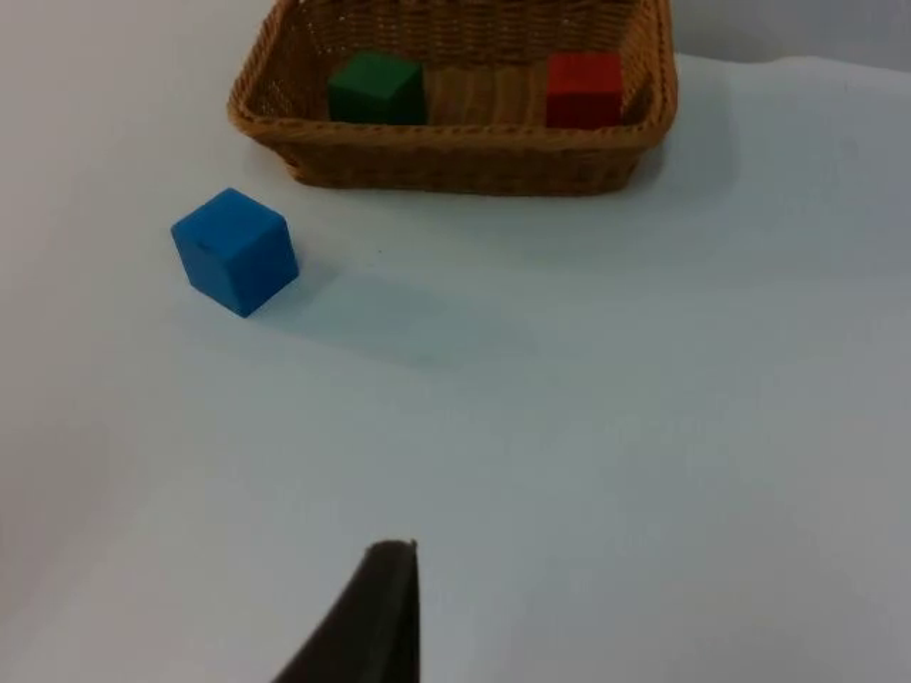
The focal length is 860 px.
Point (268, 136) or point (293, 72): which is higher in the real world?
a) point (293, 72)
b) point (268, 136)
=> b
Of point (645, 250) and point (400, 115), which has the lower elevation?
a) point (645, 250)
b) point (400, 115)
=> a
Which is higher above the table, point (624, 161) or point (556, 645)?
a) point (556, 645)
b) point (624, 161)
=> b
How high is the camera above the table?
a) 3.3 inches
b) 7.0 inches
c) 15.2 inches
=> c
